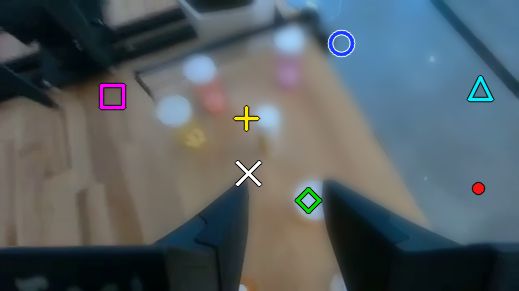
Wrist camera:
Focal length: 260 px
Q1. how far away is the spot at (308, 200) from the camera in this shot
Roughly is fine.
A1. About 7 inches.

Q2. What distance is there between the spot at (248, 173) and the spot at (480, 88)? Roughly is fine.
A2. About 67 inches.

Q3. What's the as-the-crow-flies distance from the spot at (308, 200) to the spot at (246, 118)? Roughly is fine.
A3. About 5 inches.

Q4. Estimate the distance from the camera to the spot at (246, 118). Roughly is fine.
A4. About 11 inches.

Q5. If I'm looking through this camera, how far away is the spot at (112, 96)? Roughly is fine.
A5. About 18 inches.

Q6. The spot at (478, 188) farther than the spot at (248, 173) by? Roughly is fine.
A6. About 38 inches.

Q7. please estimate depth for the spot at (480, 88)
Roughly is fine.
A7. About 56 inches.

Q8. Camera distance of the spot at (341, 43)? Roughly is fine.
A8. About 62 inches.

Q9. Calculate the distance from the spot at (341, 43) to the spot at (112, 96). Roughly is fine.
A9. About 56 inches.

